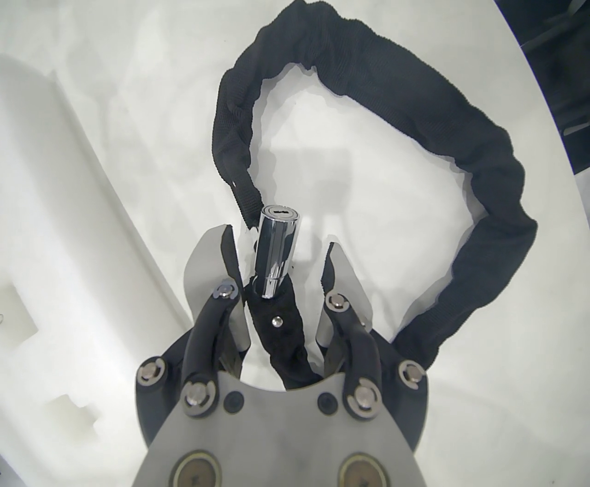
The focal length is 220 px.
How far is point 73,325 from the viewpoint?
127mm

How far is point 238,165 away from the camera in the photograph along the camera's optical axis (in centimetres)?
12.1

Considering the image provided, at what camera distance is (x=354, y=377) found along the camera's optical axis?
62mm

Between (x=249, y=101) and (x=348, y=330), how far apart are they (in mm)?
125

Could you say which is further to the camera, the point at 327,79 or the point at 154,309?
the point at 154,309

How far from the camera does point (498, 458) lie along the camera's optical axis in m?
0.144

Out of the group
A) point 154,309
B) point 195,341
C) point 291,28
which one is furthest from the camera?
point 154,309

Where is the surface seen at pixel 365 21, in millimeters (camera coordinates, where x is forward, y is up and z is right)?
(121, 134, 49)

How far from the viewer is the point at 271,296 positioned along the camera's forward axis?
117 mm

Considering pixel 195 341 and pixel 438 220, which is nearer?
pixel 195 341

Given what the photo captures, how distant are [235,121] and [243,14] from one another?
0.254ft

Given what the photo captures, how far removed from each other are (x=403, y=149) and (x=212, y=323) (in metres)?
0.138

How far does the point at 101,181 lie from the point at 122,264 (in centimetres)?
6.4

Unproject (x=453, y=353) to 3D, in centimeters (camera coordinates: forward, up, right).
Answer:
(13.9, -7.0, 11.3)

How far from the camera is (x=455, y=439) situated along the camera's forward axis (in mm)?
146

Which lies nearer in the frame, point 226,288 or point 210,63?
point 226,288

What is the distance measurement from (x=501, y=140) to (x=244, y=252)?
6.01 inches

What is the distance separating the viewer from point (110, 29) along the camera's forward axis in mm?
138

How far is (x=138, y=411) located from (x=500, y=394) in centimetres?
21.6

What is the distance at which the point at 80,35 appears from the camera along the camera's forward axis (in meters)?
0.141

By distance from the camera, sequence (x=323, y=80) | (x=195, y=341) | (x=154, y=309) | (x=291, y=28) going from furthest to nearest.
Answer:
(x=154, y=309) > (x=323, y=80) > (x=291, y=28) > (x=195, y=341)

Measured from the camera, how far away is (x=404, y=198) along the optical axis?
132 mm

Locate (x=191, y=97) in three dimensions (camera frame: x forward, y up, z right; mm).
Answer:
(139, 97, -59)
